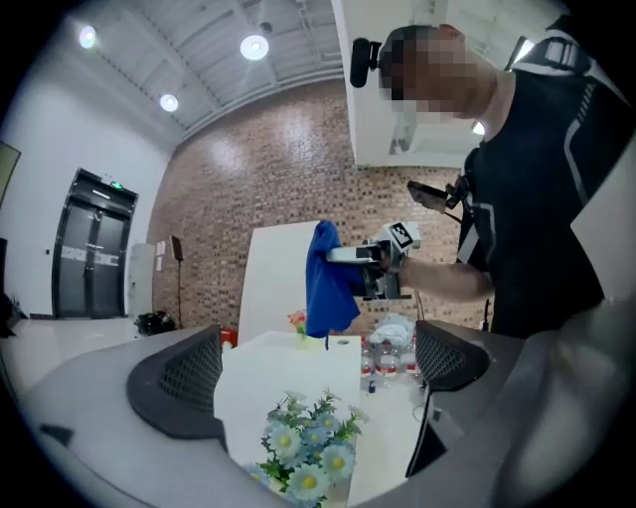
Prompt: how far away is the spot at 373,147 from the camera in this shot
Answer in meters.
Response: approximately 1.49 metres

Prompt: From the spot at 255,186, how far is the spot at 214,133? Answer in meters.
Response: approximately 2.77 metres

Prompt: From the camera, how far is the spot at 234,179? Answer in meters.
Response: approximately 2.22 metres

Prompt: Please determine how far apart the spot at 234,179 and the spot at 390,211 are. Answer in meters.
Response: approximately 2.50 metres

